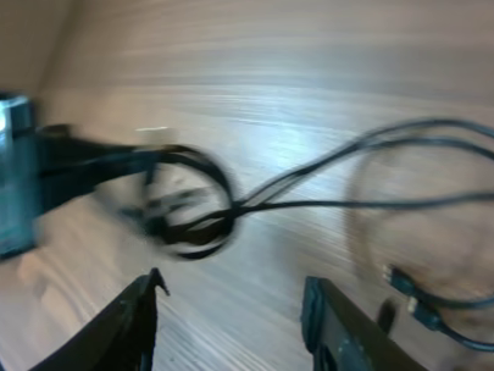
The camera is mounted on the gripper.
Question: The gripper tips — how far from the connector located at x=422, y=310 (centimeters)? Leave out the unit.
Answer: 27.2

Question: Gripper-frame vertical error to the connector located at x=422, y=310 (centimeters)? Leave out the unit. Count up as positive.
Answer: -16.9

